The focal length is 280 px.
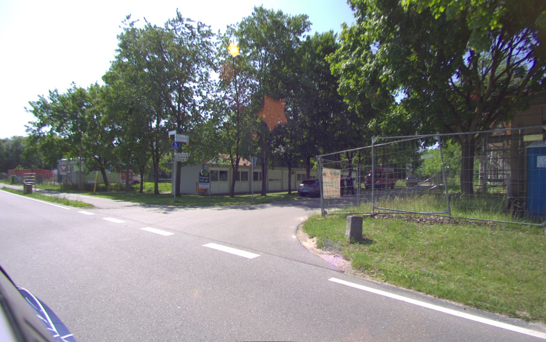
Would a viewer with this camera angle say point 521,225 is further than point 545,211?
No

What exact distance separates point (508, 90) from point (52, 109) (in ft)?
128

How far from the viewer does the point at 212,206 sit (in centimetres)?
1481

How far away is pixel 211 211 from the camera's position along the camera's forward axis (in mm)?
12170

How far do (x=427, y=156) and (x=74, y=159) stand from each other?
150ft

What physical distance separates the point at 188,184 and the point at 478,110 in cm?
2452

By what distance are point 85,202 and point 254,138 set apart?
36.2ft

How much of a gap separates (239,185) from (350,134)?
40.8 ft

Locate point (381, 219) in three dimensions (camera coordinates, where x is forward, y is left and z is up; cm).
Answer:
(706, -281, -118)

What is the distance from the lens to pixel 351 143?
89.0 feet

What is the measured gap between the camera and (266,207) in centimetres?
1438

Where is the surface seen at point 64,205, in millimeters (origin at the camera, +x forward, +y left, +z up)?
(15127, 10890, -1829)

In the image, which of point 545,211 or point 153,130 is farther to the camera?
point 153,130

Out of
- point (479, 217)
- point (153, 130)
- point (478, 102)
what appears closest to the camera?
point (479, 217)

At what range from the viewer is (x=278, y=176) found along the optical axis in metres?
35.5

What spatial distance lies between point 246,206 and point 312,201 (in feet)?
17.1

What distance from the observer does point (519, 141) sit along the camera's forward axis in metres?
14.5

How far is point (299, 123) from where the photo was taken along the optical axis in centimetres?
2469

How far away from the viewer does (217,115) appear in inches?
848

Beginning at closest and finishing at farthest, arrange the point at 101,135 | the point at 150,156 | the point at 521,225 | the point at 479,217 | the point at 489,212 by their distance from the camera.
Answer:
the point at 521,225
the point at 479,217
the point at 489,212
the point at 150,156
the point at 101,135

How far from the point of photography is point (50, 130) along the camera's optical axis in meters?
34.6

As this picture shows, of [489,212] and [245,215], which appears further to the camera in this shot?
[245,215]

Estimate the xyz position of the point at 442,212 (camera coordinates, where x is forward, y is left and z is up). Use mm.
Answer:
(6510, -3996, -949)
